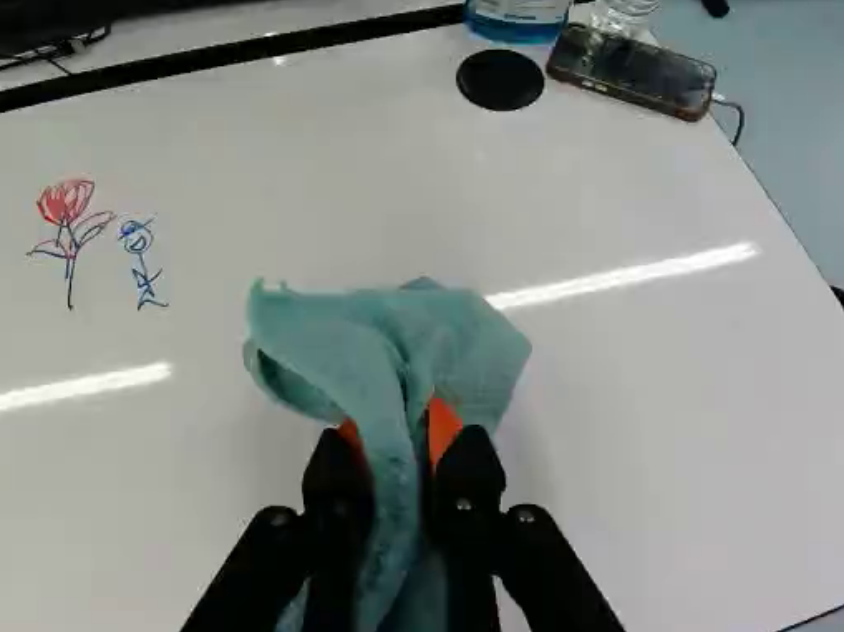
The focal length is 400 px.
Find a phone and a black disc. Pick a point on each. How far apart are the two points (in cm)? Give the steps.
Phone: at (620, 67), depth ≈ 39.8 cm
Black disc: at (494, 78), depth ≈ 40.8 cm
Offset across the image ≈ 12.7 cm
Depth offset = 40.8 - 39.8 = 1.0 cm
Straight-line distance = √(offset across the image² + depth offset²) = √(12.7² + 1.0²) = 12.7 cm
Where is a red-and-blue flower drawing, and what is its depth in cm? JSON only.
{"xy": [63, 199], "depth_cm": 36.3}
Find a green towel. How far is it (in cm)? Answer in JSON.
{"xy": [362, 355], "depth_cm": 13.4}
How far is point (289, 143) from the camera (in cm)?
38.4
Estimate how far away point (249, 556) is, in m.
0.111
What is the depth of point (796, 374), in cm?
29.6
